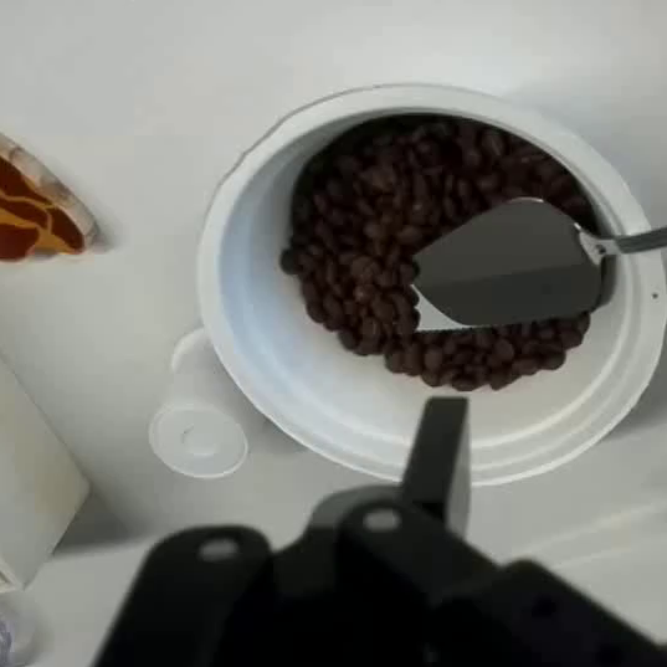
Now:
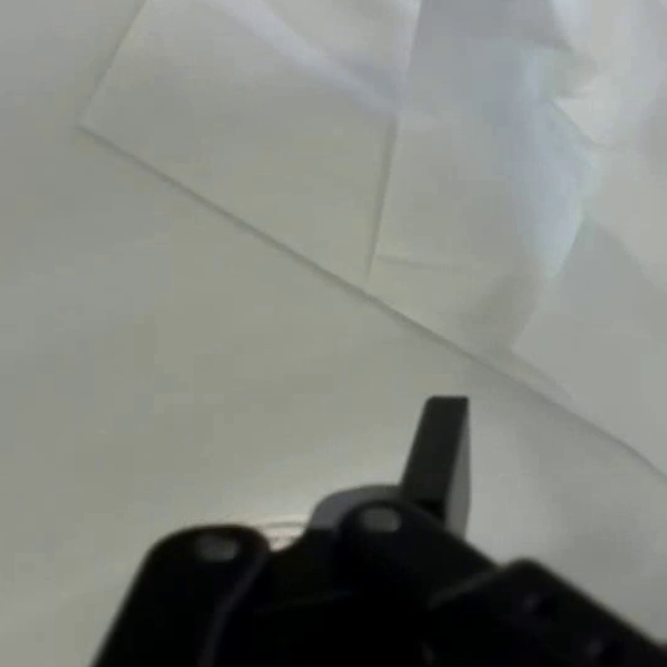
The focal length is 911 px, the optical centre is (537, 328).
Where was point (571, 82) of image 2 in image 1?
out of view
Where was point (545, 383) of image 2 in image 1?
out of view
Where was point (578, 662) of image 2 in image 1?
on the gripper
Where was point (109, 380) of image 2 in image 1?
out of view
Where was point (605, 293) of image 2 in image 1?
out of view
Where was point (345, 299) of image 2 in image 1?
out of view
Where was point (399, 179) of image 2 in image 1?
out of view
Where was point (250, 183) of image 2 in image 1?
out of view
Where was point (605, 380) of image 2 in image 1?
out of view
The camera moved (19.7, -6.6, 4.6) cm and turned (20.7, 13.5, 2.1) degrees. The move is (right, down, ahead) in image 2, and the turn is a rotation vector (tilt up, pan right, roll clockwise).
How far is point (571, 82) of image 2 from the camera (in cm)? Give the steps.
In image 1: out of view, so can't triangulate
Estimated depth ≈ 28.1 cm
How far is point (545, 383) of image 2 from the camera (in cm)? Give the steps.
In image 1: out of view, so can't triangulate
Estimated depth ≈ 30.0 cm
